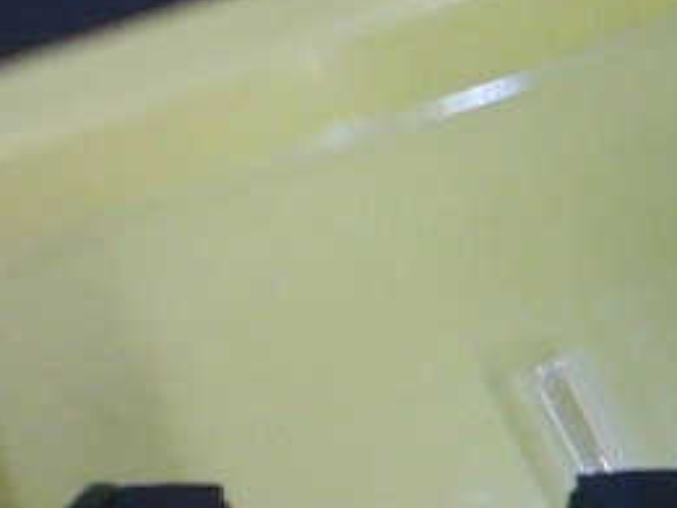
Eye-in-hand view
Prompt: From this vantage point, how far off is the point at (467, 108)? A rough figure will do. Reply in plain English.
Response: 26cm or so.

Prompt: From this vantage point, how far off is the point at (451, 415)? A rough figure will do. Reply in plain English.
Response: 25cm or so.

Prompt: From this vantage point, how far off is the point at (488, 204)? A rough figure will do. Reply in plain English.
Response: 26cm or so.

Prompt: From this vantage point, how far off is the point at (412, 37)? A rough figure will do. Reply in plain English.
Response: 24cm or so.

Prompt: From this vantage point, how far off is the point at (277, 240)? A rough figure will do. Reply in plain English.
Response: 26cm or so.

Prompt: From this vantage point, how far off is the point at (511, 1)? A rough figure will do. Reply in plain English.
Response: 25cm or so.

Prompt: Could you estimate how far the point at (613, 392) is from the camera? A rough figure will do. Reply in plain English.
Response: 26cm or so.

